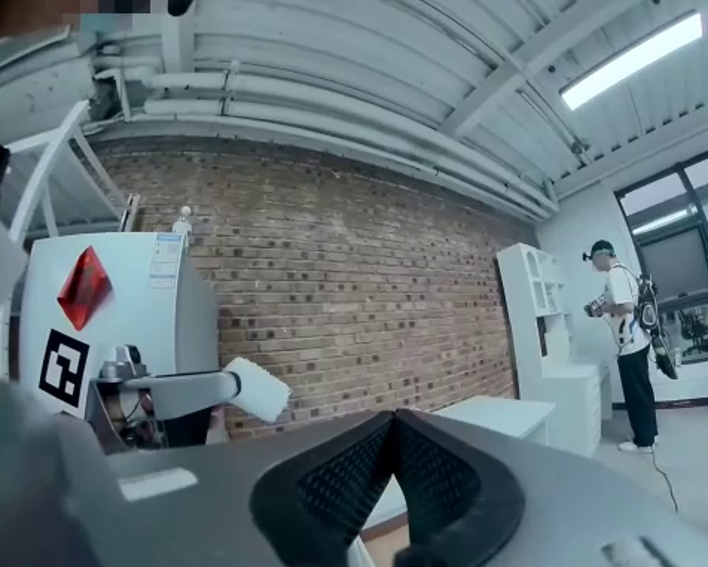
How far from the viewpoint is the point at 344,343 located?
1.175 metres

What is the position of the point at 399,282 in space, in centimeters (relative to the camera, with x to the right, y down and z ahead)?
(28.6, -1.1, 140.2)

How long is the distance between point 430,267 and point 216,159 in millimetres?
1550

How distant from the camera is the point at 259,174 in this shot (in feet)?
4.212

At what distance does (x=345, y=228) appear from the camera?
4.522 ft

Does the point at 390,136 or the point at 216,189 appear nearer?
the point at 216,189

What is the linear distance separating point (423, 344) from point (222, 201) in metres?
1.442

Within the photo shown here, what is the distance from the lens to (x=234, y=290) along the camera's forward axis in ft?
3.508

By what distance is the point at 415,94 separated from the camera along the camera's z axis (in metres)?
1.355

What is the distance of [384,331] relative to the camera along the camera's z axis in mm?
1272

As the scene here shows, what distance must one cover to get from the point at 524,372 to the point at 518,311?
0.522 metres

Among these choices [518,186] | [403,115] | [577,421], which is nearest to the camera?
[577,421]

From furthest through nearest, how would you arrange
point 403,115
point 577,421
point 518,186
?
point 518,186
point 403,115
point 577,421

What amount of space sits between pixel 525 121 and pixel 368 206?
1.612 meters

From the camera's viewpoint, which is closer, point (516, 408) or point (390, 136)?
point (516, 408)

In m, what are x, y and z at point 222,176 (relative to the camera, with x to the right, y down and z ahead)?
(-0.776, -0.621, 1.202)

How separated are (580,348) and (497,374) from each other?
4.528 ft

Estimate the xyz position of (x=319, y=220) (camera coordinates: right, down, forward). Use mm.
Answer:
(-211, -369, 1330)

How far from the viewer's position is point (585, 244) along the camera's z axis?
1750 millimetres

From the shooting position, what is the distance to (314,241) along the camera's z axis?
50.54 inches

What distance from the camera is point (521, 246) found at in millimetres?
1558

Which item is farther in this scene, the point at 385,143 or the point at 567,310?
the point at 567,310

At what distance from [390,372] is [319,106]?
64.73 inches
